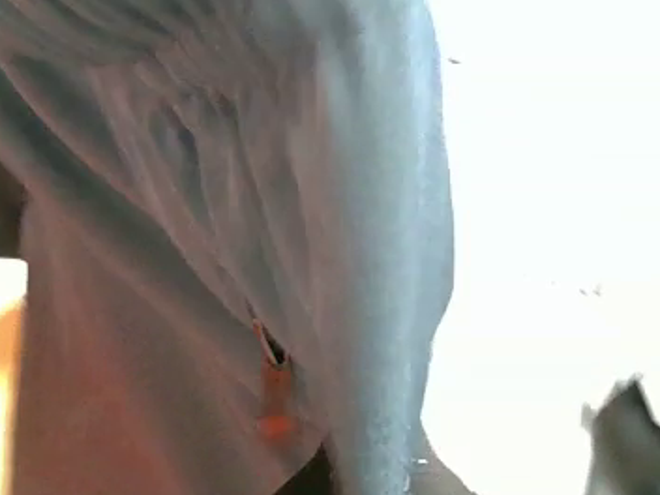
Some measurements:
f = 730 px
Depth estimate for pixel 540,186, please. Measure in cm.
68.4 centimetres.

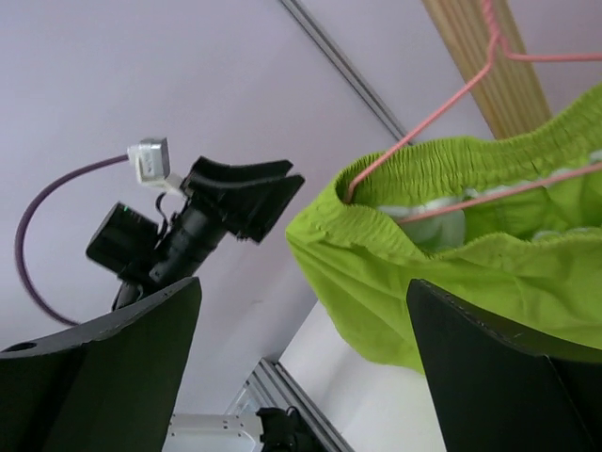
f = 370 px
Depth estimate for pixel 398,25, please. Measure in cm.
73.7 centimetres.

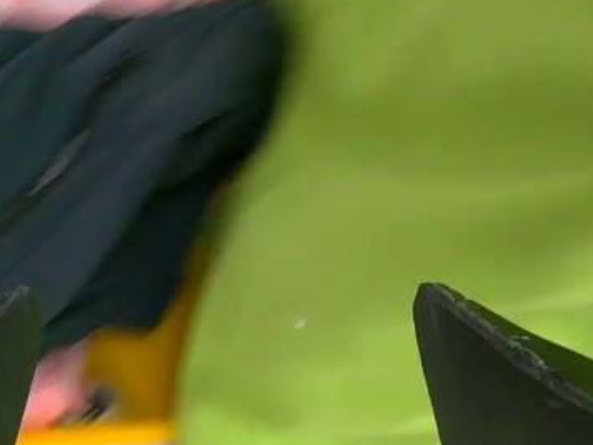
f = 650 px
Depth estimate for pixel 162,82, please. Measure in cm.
34.5 centimetres.

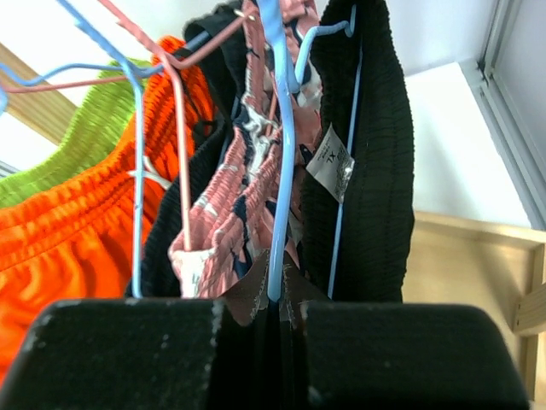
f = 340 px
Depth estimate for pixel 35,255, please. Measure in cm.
26.3 centimetres.

